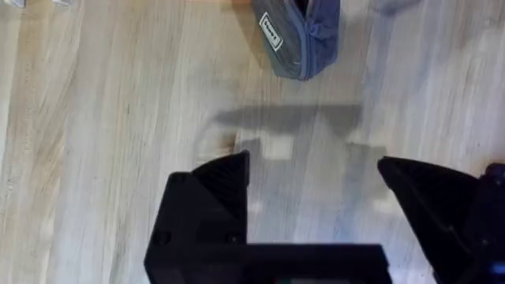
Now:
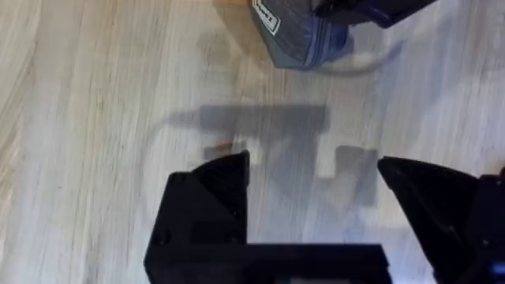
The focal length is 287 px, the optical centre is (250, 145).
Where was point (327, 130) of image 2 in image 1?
[319, 128]
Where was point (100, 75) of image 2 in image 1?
[126, 84]
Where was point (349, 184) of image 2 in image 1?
[338, 177]
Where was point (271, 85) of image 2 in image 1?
[269, 90]
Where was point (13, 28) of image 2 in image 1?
[60, 48]
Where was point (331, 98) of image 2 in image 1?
[322, 100]
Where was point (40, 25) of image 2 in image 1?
[80, 45]
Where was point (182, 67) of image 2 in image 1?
[193, 76]
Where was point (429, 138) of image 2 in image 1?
[415, 136]
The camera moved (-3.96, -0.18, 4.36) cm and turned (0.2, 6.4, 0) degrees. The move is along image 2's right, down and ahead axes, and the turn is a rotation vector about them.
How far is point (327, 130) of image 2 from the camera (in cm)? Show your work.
Match in image 1: (319, 128)
Lens distortion: small
Without the rotation = (319, 128) rotated by (-0.2, -6.4, 0) degrees = (286, 129)
Disparity in x = 286 - 327 = -41 px
Pixels from centre = 286 - 250 = 36 px
Depth = (focal length · move right - pixels from centre · move ahead) / disparity = (287 · (-3.96) - 36 · 4.36) / (-41) = (-1136.52 - 156.96) / (-41) = -1293.48 / (-41) = 31.5 cm
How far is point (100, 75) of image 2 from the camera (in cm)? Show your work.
Match in image 1: (126, 84)
Lens distortion: small
Without the rotation = (126, 84) rotated by (-0.2, -6.4, 0) degrees = (86, 82)
Disparity in x = 86 - 100 = -14 px
Pixels from centre = 86 - 250 = -164 px
Depth = (focal length · move right - pixels from centre · move ahead) / disparity = (287 · (-3.96) - (-164) · 4.36) / (-14) = (-1136.52 - (-715.04)) / (-14) = -421.48 / (-14) = 30.1 cm
